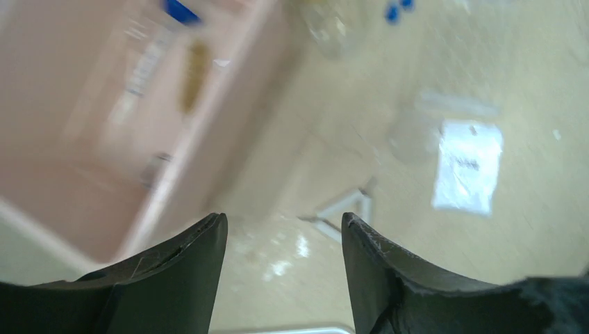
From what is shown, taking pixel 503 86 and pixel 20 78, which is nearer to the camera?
pixel 20 78

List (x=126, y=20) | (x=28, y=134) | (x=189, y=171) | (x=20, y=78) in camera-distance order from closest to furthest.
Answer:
(x=189, y=171)
(x=20, y=78)
(x=28, y=134)
(x=126, y=20)

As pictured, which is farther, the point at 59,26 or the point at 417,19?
the point at 417,19

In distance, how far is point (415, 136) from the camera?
1.083 ft

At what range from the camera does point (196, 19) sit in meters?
0.341

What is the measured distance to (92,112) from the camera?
1.153 ft

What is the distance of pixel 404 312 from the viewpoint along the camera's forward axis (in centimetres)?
6.4

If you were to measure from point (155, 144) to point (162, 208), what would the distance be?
7.23 inches

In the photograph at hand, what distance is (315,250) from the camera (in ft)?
1.123

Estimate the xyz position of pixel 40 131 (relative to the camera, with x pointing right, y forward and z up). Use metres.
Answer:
(-0.272, 0.310, 0.041)

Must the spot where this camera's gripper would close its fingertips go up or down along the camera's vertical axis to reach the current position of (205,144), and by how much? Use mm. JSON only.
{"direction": "up", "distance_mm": 44}

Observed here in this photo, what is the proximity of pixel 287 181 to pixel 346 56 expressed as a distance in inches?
6.30

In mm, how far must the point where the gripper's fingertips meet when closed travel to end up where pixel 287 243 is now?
208

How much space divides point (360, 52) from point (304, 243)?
22.9 cm

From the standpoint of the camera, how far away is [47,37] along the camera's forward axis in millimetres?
278

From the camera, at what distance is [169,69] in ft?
1.206

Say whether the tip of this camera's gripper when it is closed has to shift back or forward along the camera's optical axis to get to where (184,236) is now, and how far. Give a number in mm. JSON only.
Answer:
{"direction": "back", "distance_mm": 40}

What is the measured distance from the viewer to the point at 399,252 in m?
0.095

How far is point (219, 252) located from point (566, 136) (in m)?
0.366

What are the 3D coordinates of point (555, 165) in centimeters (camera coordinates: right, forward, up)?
(26.8, 30.8, 0.4)

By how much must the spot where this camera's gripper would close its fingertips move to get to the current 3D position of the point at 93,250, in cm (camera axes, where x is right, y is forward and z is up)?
(-15.3, 8.2, -3.7)

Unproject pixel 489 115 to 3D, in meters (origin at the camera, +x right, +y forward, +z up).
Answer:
(0.205, 0.319, 0.059)

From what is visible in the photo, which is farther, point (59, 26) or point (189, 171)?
point (59, 26)

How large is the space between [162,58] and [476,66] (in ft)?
1.198

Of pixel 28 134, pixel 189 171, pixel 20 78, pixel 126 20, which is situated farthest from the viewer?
pixel 126 20

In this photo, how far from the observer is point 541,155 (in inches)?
12.22

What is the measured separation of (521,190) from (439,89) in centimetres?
13.7
